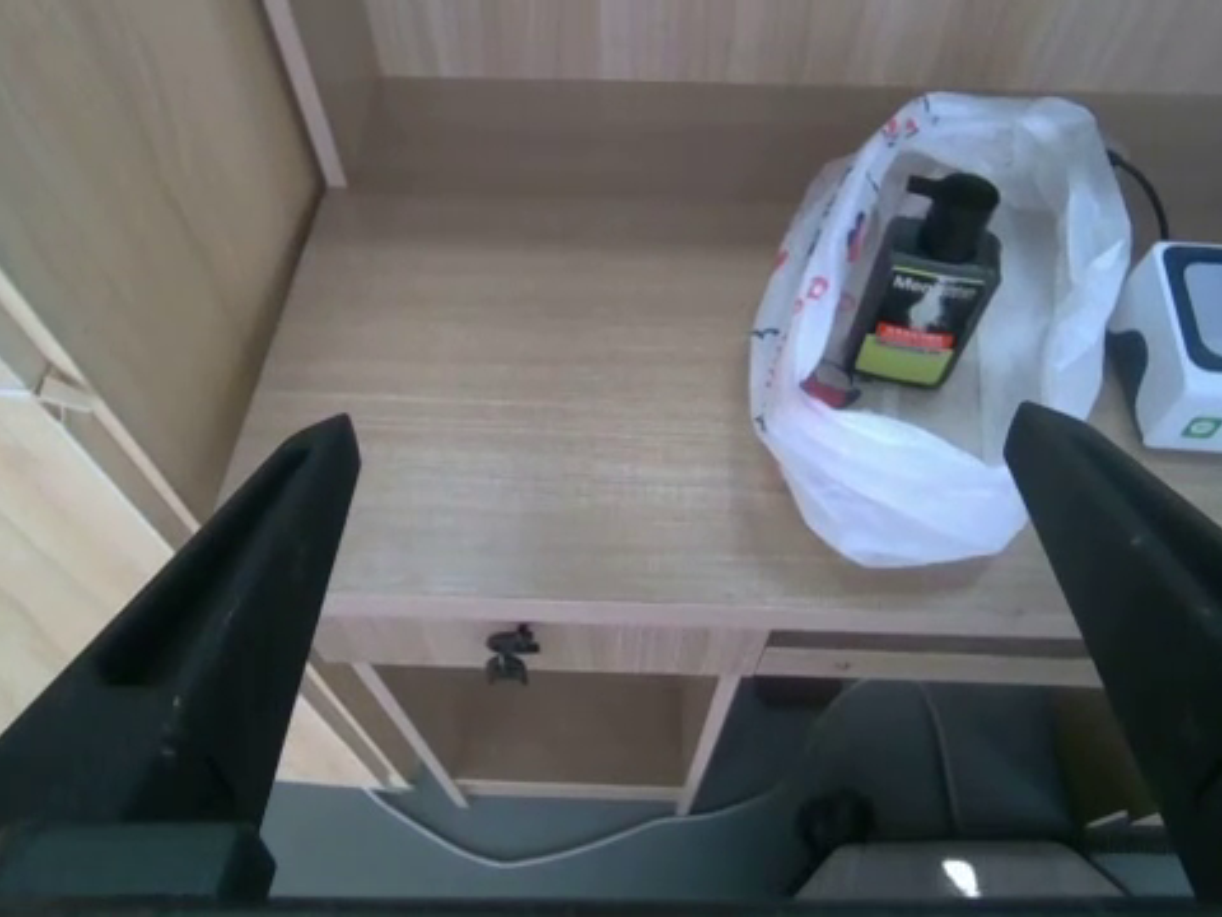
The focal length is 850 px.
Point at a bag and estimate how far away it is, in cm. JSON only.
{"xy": [892, 462], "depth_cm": 37.8}
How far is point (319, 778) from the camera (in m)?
0.941
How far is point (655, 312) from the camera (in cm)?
53.5
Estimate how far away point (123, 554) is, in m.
0.497
